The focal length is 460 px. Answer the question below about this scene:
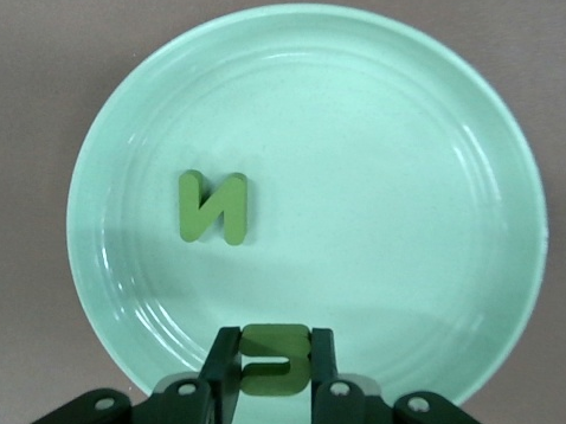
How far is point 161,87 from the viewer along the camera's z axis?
0.18 metres

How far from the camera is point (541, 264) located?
179 millimetres

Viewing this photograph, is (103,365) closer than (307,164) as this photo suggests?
No

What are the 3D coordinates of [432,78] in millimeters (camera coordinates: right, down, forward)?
(58, -52, 174)

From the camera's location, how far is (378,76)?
0.18 m

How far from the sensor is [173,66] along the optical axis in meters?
0.18

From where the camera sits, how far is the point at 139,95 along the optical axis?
180mm

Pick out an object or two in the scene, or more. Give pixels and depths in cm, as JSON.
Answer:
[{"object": "pale green plate", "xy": [419, 146], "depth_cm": 19.3}, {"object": "green letter", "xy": [275, 340], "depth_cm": 15.3}]

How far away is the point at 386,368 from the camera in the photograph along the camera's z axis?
0.23 meters

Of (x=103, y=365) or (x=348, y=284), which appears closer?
(x=348, y=284)

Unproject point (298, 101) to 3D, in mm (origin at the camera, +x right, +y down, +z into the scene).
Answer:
(7, -47, 193)

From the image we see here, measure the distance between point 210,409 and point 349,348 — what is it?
0.12 m

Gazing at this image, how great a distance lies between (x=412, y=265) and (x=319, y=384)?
0.330 ft

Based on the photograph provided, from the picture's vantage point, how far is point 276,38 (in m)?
0.17

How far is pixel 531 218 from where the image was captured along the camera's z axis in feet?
0.58

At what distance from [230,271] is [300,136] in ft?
0.24

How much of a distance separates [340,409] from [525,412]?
0.18 metres
